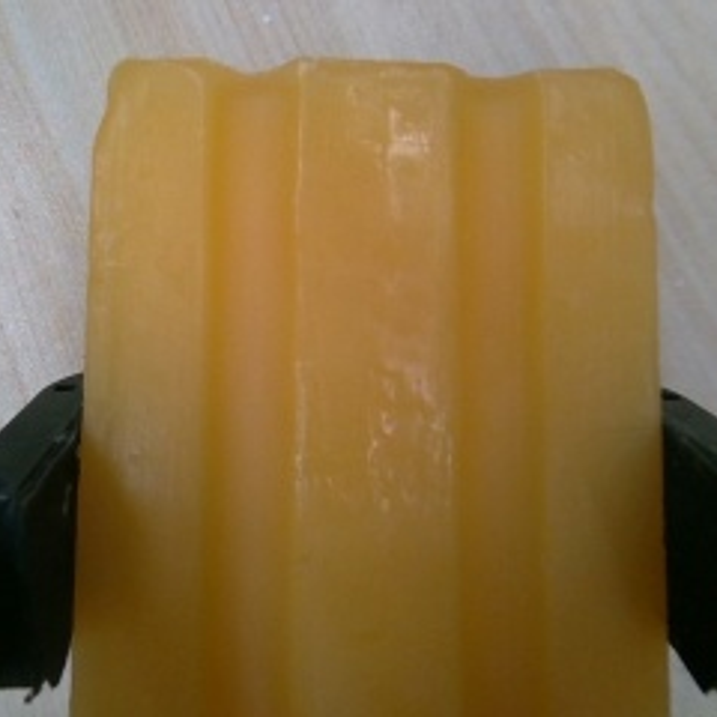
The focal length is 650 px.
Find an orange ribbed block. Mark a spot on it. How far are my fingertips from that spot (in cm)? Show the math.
Where the fingertips would meet: pixel (340, 396), depth ≈ 11.2 cm
Orange ribbed block: pixel (371, 515), depth ≈ 7.3 cm
Ahead = object depth - fingertip depth = 7.3 - 11.2 = -3.9 cm
Right of the fingertips ≈ 0.1 cm
Down from the fingertips ≈ 1.1 cm
Total distance = √(ahead² + right² + down²) = √((-3.9)² + 0.1² + 1.1²) = 4.1 cm
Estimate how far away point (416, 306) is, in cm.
7.6
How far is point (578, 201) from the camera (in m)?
0.08
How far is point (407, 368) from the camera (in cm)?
7.5
